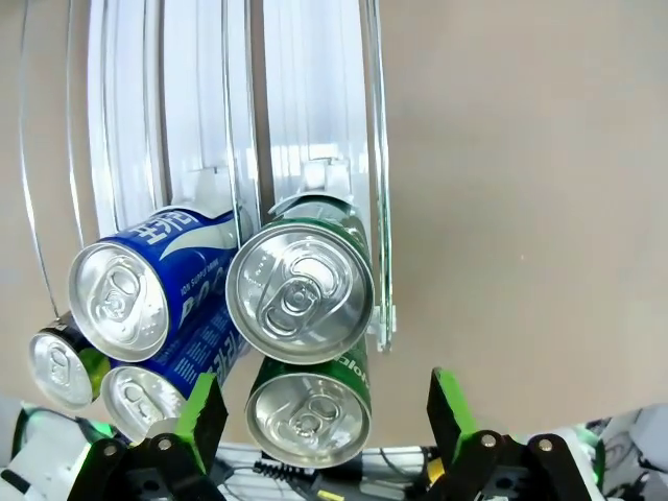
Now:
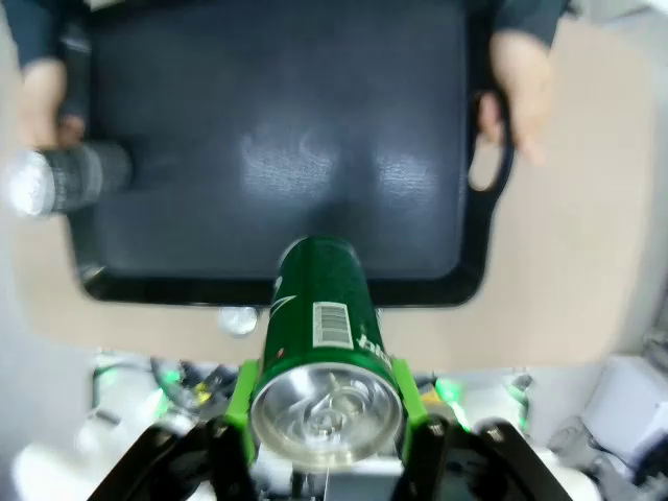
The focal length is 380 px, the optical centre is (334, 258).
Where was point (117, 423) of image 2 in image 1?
[25, 490]
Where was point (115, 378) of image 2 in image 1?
[38, 426]
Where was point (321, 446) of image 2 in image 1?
moved
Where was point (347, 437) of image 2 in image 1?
moved
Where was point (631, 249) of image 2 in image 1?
out of view
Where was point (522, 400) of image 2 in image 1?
[596, 445]
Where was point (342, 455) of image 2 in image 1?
moved
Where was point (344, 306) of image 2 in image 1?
moved
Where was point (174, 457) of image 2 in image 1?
on the gripper
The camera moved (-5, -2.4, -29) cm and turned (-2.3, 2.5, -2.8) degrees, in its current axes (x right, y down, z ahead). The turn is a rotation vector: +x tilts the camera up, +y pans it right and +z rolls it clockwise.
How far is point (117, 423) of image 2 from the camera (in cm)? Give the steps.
In image 1: (25, 490)
Lens distortion: too large to triangulate
Estimated depth ≈ 63.2 cm
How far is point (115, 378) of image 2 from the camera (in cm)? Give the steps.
In image 1: (38, 426)
Lens distortion: too large to triangulate
Estimated depth ≈ 75.5 cm
